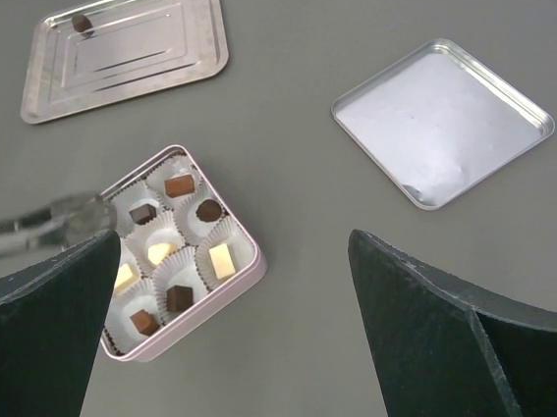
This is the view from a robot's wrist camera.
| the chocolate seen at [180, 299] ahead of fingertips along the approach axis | 9.0 cm |
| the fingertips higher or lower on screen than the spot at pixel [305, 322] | higher |
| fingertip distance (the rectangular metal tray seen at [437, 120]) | 40.9 cm |
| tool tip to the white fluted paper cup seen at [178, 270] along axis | 12.5 cm |
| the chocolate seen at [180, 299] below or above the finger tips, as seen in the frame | below |
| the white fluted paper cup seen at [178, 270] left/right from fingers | left 6.8 cm |
